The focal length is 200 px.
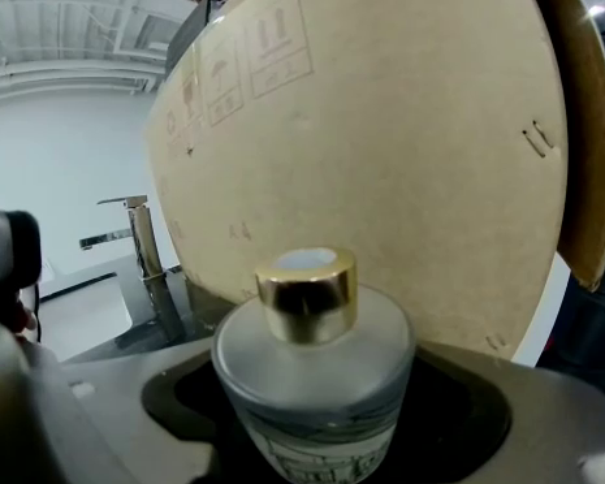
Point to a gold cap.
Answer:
[309, 293]

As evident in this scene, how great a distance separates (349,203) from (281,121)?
0.071 metres

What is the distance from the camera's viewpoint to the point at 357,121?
9.5 cm

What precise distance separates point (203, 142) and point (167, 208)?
0.188 m

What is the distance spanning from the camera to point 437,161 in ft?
0.265

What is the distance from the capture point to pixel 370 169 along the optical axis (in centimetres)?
10.1

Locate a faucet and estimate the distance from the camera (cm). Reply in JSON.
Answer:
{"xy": [143, 253], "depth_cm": 34.1}

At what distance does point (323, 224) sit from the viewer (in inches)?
5.19

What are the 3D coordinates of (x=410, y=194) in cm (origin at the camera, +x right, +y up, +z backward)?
(5.7, 2.6, -9.4)

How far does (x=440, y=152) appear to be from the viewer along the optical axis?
78mm

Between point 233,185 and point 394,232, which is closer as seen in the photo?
point 394,232

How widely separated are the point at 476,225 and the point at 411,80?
3.23 inches

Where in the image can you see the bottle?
(309,358)

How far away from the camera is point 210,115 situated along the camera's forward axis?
0.506ft

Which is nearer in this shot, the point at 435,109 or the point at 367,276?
the point at 435,109

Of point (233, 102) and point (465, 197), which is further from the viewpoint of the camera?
point (233, 102)

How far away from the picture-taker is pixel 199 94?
0.154m

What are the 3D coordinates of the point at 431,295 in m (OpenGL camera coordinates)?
(0.081, -0.035, -0.107)

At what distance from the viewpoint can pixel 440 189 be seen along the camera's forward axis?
85 mm

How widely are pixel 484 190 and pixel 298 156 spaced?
110 mm

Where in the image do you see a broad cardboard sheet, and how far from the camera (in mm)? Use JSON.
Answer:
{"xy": [396, 109], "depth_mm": 82}
